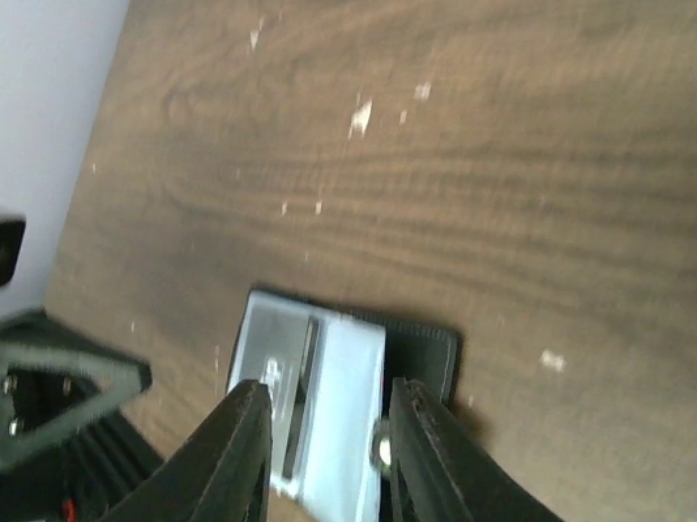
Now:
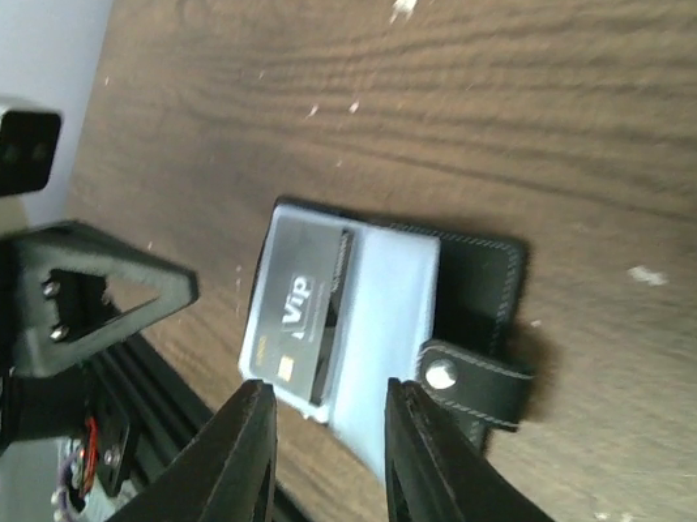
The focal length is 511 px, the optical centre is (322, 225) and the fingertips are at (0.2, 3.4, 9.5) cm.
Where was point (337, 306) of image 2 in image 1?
[305, 387]
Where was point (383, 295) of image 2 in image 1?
[342, 377]
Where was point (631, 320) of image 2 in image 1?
[542, 398]
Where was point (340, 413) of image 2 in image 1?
[308, 486]
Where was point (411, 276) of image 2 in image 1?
[365, 360]
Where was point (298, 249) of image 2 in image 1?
[270, 335]
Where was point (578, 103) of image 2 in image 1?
[496, 215]
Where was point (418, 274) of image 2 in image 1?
[370, 360]
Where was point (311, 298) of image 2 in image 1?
[282, 379]
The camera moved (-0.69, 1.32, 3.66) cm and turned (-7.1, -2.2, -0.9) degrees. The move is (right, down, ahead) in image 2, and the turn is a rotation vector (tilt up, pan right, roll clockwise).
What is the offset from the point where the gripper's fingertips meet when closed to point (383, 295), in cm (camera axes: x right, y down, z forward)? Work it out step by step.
In image 1: (342, 377)
Lens distortion: small
Without the rotation = (342, 377) rotated by (7.1, 2.2, 0.9) degrees = (359, 311)
Shift in x = 359 - 383 = -24 px
Pixels from centre = 359 - 322 = 37 px
Depth = (focal length × move right - pixels from centre × move ahead) / shift = (511 × (-0.69) - 37 × 3.66) / (-24) = (-352.59 - 135.42) / (-24) = -488.01 / (-24) = 20.3 cm
Right of the camera = (x - centre x) × depth / focal length = (383 - 322) × 20.3 / 511 = 2.4 cm
Down from the camera = (y - centre y) × depth / focal length = (295 - 225) × 20.3 / 511 = 2.8 cm
From the fingertips = (right, down, depth) - fingertips = (2.4, 2.8, 20.3) - (0.2, 3.4, 9.5) = (2.2, -0.6, 10.8) cm
Between the fingers? no
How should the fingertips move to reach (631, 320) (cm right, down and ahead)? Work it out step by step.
In image 1: (542, 398)
Lens distortion: small
Without the rotation = (542, 398) rotated by (7.1, 2.2, 0.9) degrees = (555, 336)
Shift in x = 555 - 631 = -76 px
Pixels from centre = 555 - 322 = 233 px
Depth = (focal length × move right - pixels from centre × move ahead) / shift = (511 × (-0.69) - 233 × 3.66) / (-76) = (-352.59 - 852.78) / (-76) = -1205.37 / (-76) = 15.9 cm
Right of the camera = (x - centre x) × depth / focal length = (631 - 322) × 15.9 / 511 = 9.6 cm
Down from the camera = (y - centre y) × depth / focal length = (320 - 225) × 15.9 / 511 = 3.0 cm
From the fingertips = (right, down, depth) - fingertips = (9.6, 3.0, 15.9) - (0.2, 3.4, 9.5) = (9.4, -0.4, 6.4) cm
Between the fingers? no
